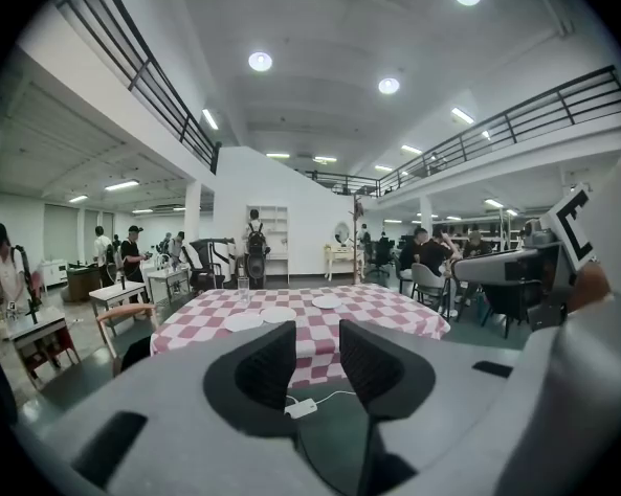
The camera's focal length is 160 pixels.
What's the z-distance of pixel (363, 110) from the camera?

About 14.6 feet

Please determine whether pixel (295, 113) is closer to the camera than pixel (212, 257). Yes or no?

No

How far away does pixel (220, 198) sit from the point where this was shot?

About 12.6 feet

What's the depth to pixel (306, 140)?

About 22.0 feet

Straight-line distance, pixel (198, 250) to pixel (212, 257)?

About 0.9 feet

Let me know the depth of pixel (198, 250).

About 8.4 feet

